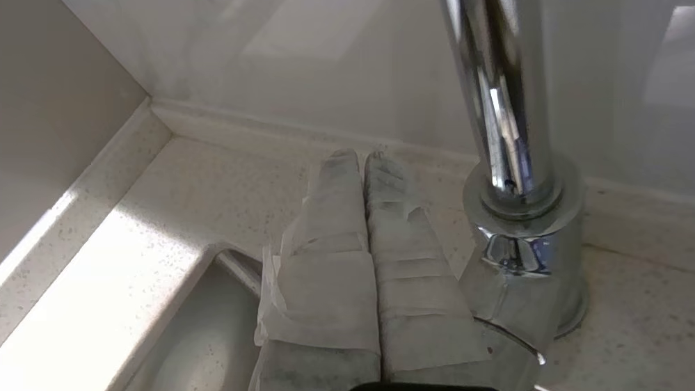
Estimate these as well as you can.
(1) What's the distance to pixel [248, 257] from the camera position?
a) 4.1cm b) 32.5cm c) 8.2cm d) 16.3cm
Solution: b
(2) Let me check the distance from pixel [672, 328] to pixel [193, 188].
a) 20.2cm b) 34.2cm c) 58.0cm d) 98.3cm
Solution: b
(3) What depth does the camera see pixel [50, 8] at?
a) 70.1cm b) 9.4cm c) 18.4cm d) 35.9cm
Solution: d
